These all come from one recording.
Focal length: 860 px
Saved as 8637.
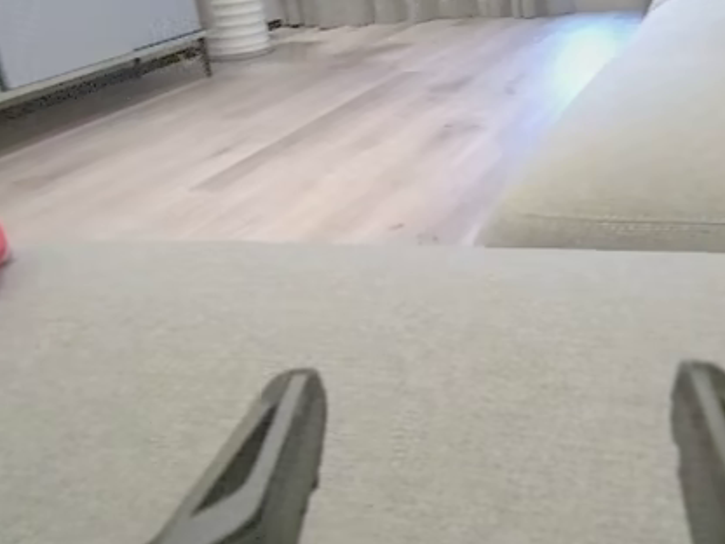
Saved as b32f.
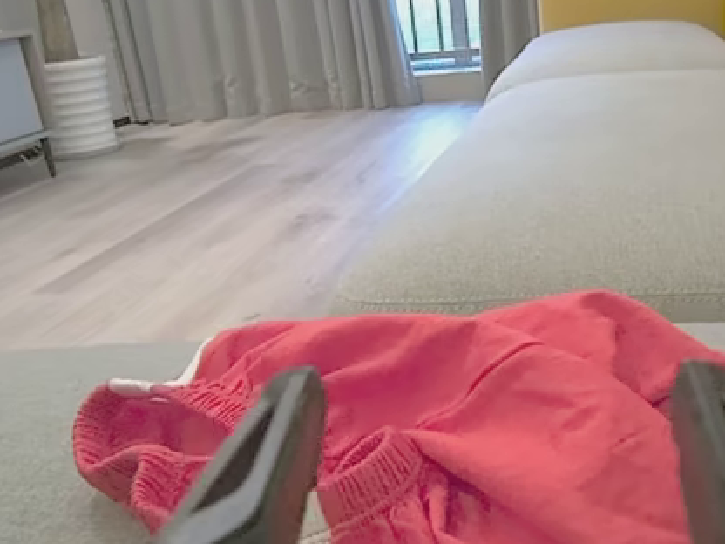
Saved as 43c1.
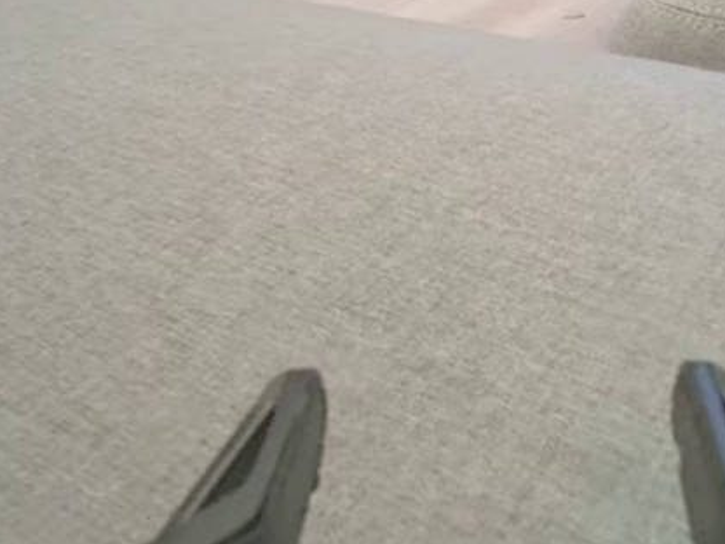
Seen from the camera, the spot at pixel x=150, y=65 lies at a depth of 0.3 metres.
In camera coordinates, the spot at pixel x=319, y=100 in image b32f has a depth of 4.1 metres.
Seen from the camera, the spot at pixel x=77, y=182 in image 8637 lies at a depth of 2.2 metres.
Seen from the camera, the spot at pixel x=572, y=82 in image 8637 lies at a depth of 2.5 metres.
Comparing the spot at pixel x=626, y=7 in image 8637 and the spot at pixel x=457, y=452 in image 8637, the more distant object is the spot at pixel x=626, y=7 in image 8637.
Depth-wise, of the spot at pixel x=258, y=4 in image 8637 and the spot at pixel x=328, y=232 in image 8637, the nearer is the spot at pixel x=328, y=232 in image 8637.
